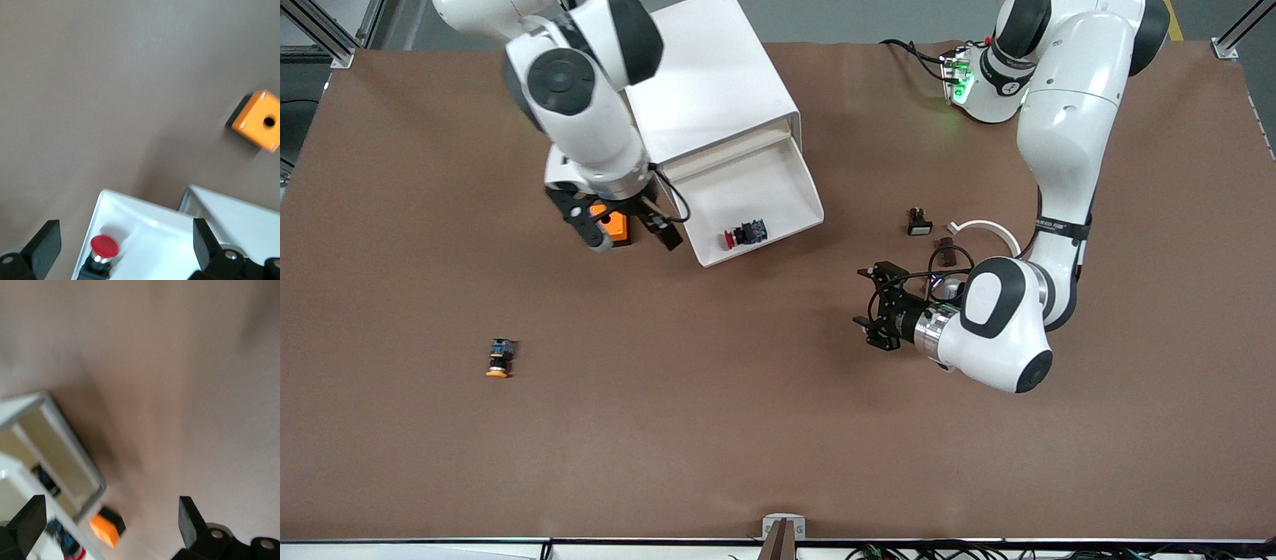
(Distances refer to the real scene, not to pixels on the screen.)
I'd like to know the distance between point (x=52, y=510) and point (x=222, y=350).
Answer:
Roughly 31.6 centimetres.
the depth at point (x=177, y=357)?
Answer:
Roughly 24.0 centimetres.
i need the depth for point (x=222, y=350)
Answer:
Roughly 21.0 centimetres.
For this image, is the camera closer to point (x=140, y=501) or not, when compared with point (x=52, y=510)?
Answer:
No.
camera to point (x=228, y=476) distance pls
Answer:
Roughly 30.0 centimetres.
